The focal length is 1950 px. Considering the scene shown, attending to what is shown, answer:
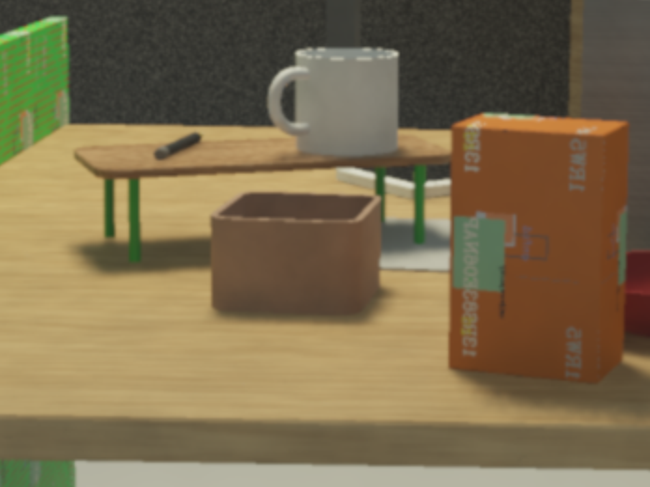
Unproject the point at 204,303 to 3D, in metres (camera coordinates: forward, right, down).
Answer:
(1.427, -0.087, 0.043)

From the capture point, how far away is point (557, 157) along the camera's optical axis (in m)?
1.190

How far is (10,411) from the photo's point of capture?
1161 millimetres

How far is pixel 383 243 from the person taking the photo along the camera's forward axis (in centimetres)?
162.4

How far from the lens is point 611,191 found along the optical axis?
1.203 meters

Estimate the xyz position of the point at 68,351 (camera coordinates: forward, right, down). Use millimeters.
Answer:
(1294, -166, 70)

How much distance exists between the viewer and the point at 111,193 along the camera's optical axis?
164.1cm

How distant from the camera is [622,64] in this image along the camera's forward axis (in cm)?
145.6

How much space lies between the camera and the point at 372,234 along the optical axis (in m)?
1.434

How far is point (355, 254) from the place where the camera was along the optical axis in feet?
4.540

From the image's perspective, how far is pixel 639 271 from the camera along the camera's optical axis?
140.4cm
